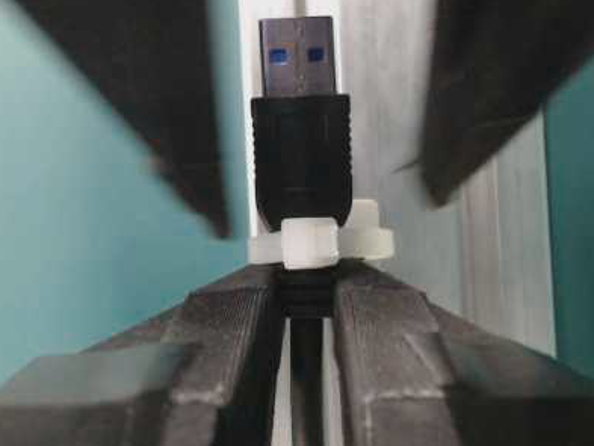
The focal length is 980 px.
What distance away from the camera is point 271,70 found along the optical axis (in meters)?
0.15

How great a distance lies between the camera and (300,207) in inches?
6.13

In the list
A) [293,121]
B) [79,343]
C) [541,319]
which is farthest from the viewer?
[79,343]

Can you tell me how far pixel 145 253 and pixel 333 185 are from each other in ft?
0.24

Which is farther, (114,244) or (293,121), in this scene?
(114,244)

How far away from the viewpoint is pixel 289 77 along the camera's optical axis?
155 millimetres

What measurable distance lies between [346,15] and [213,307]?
4.11 inches

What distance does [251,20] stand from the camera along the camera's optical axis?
0.678ft

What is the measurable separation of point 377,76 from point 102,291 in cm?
7.6

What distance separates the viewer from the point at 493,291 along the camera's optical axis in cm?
19.6

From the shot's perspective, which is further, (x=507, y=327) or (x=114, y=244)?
(x=114, y=244)

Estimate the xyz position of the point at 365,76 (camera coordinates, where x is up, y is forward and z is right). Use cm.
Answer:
(3.0, 20.2, 1.4)

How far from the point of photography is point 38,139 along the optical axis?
8.58 inches

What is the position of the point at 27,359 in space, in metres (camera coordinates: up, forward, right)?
(-0.030, 0.215, -0.059)

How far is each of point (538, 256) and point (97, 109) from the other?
10.1 centimetres

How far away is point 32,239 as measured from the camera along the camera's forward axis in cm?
21.7

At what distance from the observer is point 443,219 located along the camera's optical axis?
19.8 centimetres
